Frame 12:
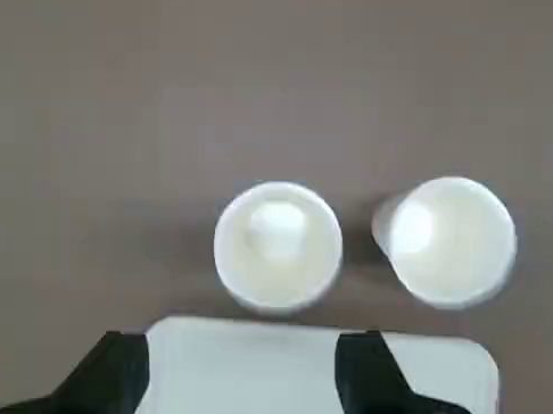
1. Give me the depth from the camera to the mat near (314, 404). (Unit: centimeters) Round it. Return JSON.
{"estimate_cm": 38}
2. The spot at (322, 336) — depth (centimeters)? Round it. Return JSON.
{"estimate_cm": 38}
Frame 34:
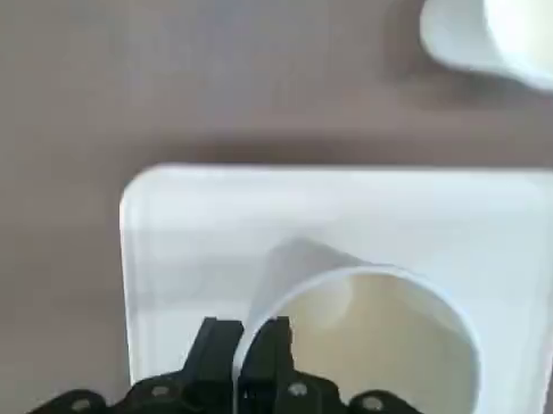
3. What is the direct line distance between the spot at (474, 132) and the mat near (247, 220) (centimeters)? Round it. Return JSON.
{"estimate_cm": 16}
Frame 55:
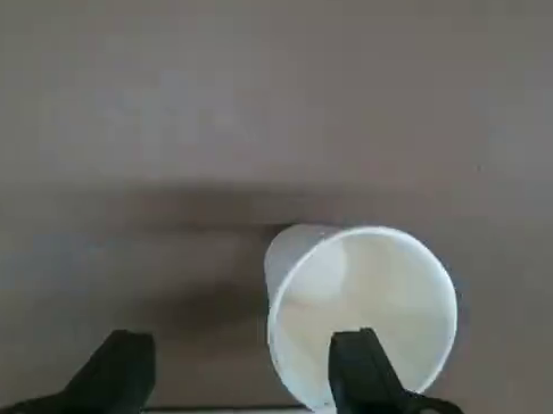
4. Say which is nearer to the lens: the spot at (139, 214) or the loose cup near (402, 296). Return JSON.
{"estimate": "loose cup near (402, 296)"}
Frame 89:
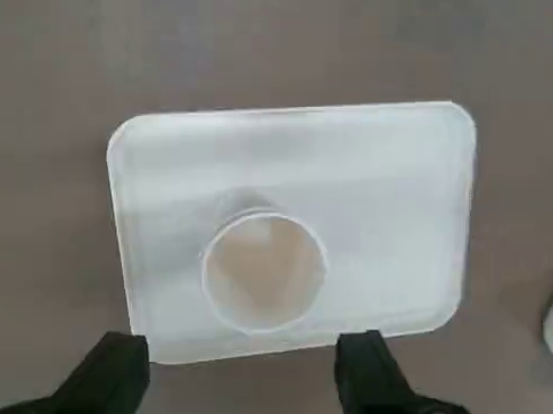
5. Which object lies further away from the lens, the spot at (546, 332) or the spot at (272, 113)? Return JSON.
{"estimate": "spot at (546, 332)"}
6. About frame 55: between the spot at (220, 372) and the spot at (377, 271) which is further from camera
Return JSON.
{"estimate": "spot at (220, 372)"}
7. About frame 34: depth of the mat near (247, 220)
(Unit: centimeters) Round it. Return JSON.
{"estimate_cm": 29}
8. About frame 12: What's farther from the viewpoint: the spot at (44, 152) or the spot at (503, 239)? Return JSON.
{"estimate": "spot at (44, 152)"}
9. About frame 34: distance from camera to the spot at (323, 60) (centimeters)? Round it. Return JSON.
{"estimate_cm": 28}
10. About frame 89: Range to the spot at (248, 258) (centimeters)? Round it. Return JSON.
{"estimate_cm": 37}
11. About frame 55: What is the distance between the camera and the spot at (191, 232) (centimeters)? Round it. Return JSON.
{"estimate_cm": 27}
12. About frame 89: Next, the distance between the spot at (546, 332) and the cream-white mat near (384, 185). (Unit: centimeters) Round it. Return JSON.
{"estimate_cm": 25}
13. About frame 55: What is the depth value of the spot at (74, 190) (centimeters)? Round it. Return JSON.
{"estimate_cm": 26}
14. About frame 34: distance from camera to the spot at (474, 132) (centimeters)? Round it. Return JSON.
{"estimate_cm": 29}
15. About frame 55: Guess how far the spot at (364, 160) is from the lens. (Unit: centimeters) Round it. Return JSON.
{"estimate_cm": 28}
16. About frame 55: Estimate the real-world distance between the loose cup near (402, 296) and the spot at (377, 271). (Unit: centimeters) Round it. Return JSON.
{"estimate_cm": 3}
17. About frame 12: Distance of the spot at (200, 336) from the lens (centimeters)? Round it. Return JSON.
{"estimate_cm": 38}
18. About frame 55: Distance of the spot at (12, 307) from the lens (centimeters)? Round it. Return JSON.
{"estimate_cm": 25}
